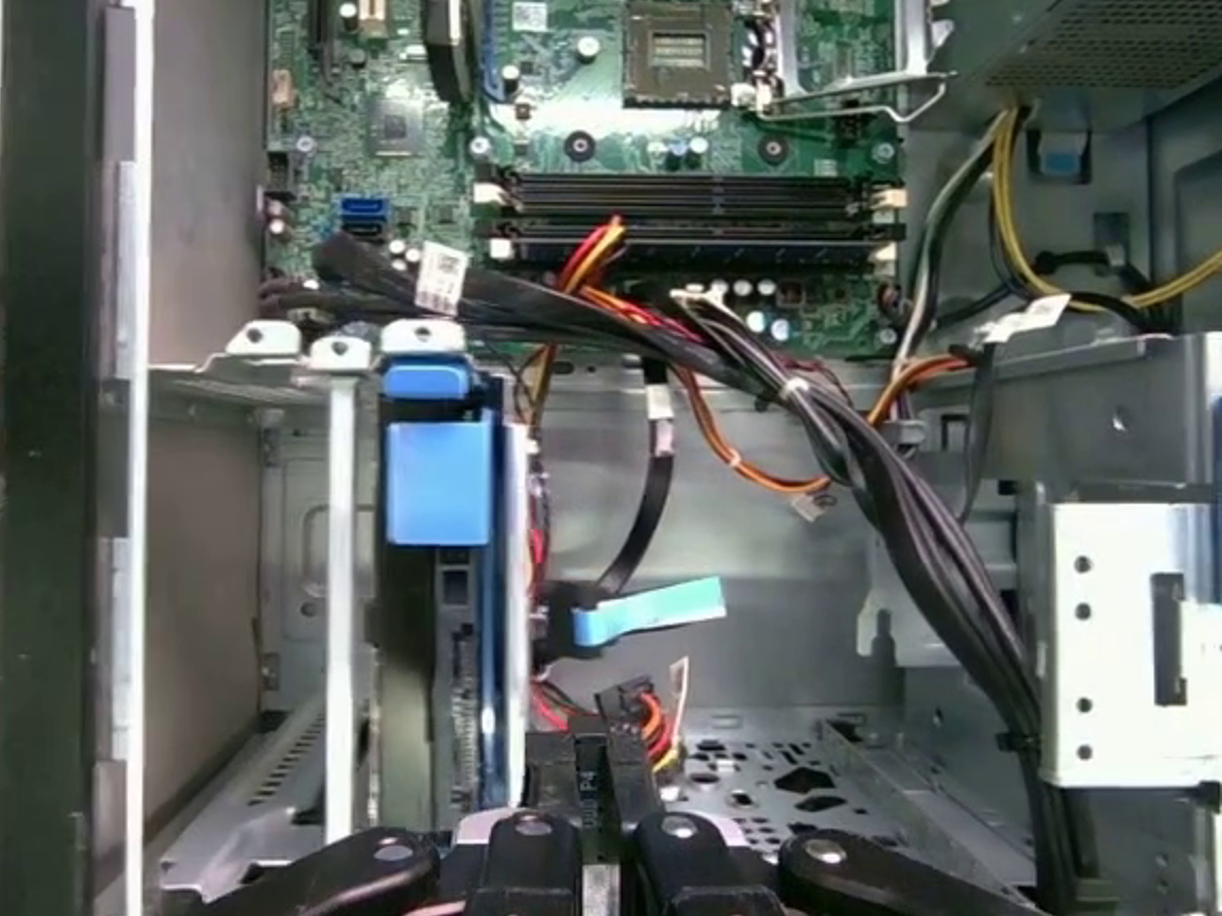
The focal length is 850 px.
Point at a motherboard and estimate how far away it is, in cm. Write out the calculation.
Pixel: (491, 86)
Endpoints: (268, 138), (897, 138)
Size in pixels = 897 - 268 = 629 px
Physical size ≈ 24.3 cm
Distance = focal length · physical size / size in pixels = 850 · 24.3 / 629 = 32.8 cm
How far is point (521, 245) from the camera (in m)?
0.303
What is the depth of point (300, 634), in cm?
32.9
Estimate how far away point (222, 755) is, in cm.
26.8
